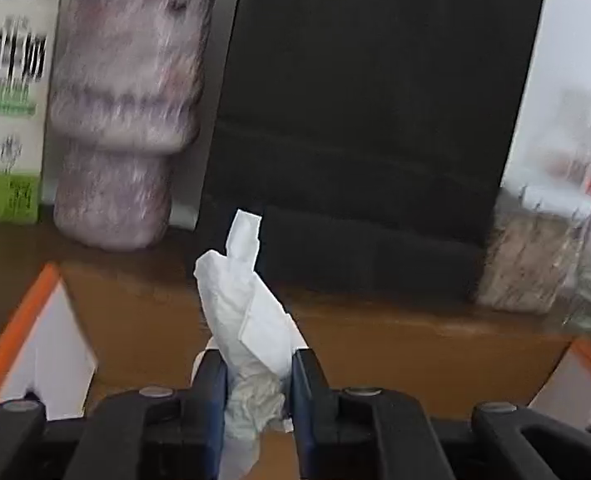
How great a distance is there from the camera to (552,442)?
89 mm

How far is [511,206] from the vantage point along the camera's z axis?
1.804 ft

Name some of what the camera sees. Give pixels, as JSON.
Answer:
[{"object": "crumpled tissue", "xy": [245, 313]}]

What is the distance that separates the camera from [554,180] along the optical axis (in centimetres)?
60.9

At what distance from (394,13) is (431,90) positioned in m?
0.072

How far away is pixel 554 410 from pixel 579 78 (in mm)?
403

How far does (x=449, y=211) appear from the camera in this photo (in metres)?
0.541

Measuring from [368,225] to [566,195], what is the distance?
19.7 centimetres

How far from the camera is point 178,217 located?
24.07 inches

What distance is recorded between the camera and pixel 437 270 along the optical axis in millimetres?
562

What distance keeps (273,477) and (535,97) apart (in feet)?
1.630

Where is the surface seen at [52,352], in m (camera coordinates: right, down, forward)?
(-0.122, 0.058, 0.296)

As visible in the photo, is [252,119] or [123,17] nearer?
[123,17]

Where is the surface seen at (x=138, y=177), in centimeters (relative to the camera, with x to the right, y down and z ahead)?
(-13.6, -5.4, 52.9)

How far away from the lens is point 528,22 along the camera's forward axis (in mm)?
479

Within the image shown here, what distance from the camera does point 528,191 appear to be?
0.538m

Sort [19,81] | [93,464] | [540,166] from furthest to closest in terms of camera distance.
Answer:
[540,166]
[19,81]
[93,464]

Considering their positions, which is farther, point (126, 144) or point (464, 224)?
point (464, 224)
